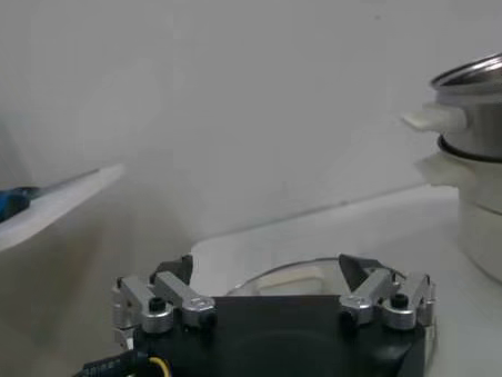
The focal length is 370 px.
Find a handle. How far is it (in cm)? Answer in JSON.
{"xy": [442, 119], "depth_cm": 35.9}
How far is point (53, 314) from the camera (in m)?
0.877
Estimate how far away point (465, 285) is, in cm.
40.2
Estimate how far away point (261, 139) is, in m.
0.721
